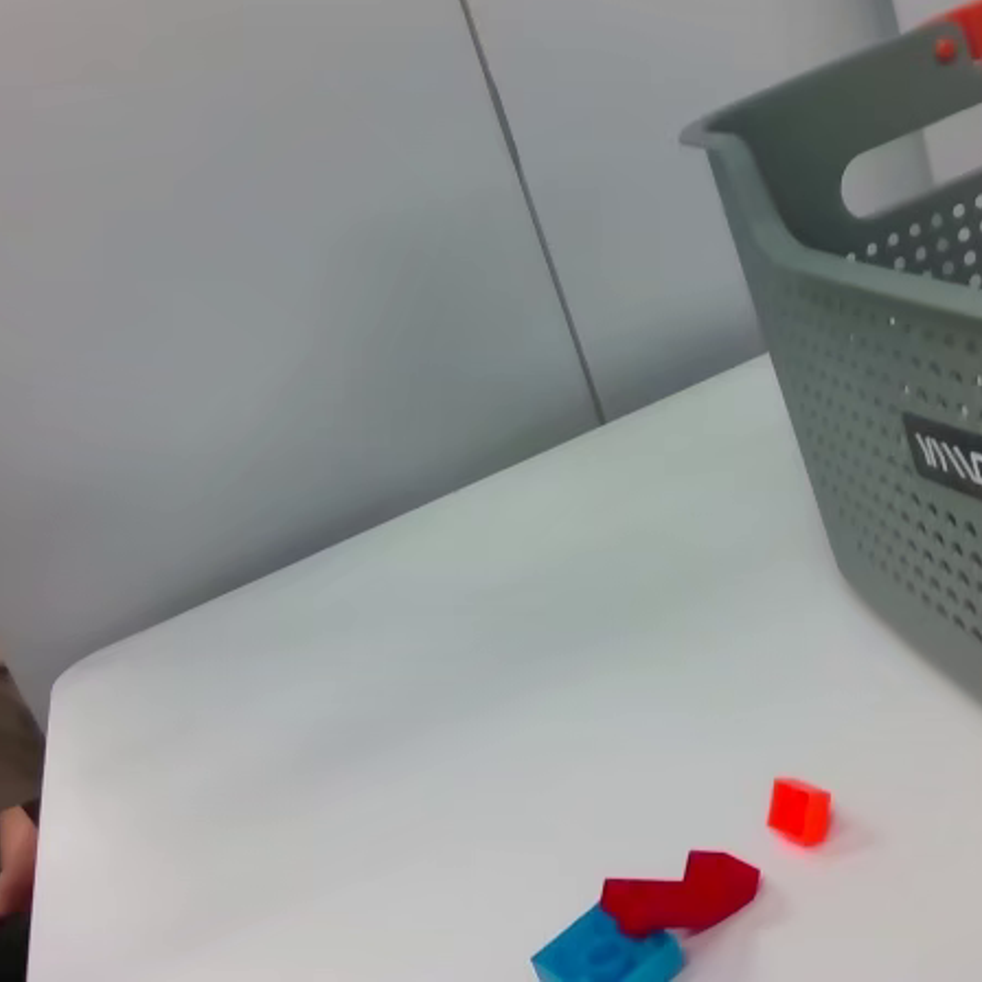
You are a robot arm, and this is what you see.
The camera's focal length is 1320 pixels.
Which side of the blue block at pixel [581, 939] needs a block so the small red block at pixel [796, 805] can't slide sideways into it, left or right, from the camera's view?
right
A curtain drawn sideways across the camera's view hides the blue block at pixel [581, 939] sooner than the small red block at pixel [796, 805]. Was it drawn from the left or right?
left
